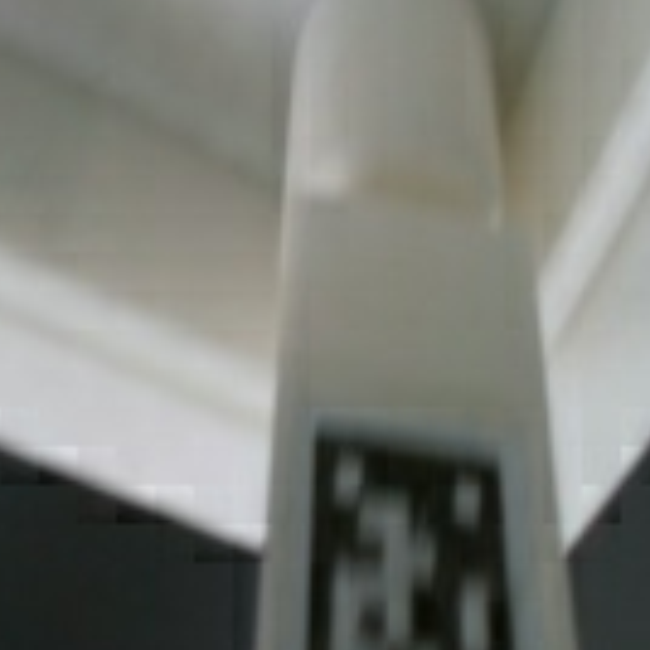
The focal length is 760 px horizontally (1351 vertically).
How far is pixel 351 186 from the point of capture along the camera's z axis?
0.336ft

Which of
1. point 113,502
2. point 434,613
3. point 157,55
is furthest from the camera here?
point 113,502

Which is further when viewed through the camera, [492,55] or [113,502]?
[113,502]

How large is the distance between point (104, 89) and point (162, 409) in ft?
0.106

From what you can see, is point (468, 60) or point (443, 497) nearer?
point (443, 497)

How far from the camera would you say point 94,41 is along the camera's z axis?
0.127m

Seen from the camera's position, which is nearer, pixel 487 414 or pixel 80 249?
pixel 487 414

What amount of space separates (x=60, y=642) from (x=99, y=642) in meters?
0.012

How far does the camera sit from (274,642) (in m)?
0.074

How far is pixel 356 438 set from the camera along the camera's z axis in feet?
0.273

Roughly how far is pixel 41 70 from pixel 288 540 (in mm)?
75

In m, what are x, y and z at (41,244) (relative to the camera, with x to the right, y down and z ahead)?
(-0.043, -0.007, 0.115)

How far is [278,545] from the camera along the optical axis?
79 millimetres

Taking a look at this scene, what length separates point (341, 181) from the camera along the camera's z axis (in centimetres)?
10.3

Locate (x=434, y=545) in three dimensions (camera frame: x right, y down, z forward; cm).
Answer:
(1.1, 1.3, 7.8)

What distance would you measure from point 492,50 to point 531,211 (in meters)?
0.018

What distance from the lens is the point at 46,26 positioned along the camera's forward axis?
126mm

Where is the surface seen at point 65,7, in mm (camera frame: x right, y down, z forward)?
(-41, -28, 124)

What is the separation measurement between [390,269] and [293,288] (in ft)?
0.039

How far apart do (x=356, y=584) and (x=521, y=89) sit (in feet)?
0.225

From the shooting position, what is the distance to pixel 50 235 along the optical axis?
116mm

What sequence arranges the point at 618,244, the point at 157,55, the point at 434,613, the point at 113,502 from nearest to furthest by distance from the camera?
1. the point at 434,613
2. the point at 618,244
3. the point at 157,55
4. the point at 113,502

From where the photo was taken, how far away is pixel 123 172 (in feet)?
0.416
